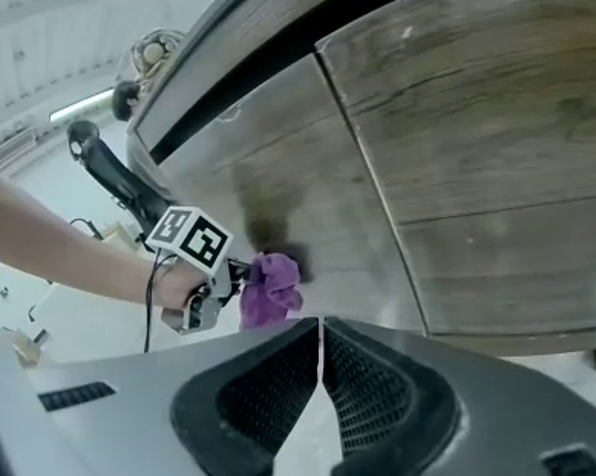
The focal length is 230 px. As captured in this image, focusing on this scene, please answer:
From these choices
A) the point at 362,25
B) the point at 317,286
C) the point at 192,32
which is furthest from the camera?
the point at 317,286

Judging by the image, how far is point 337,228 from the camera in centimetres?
28.7

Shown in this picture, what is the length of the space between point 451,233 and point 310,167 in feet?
0.55

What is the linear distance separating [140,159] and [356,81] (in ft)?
4.03

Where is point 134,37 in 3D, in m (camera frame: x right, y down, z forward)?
(-2.562, -2.857, 2.309)

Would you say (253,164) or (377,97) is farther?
(253,164)

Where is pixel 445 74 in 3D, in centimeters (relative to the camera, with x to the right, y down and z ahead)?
(10.8, -11.9, 12.4)

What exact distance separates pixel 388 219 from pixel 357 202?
3.9 centimetres

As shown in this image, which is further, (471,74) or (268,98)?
(268,98)

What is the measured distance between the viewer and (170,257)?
280 mm

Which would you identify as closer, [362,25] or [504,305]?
[362,25]

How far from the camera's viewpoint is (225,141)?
0.27 metres

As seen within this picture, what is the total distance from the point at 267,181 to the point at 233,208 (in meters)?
0.10

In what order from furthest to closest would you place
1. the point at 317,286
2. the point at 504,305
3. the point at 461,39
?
the point at 317,286, the point at 504,305, the point at 461,39

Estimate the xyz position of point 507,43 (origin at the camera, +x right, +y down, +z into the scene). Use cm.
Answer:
(14.2, -12.8, 8.6)

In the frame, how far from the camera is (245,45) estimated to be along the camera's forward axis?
171 millimetres

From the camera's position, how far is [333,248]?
12.52 inches

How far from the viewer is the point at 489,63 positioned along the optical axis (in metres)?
0.10

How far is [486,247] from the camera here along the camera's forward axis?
0.665 feet

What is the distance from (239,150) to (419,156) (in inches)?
8.15

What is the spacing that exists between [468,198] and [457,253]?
2.94 inches

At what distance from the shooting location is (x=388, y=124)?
173 millimetres

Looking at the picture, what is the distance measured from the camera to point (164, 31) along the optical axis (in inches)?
8.55
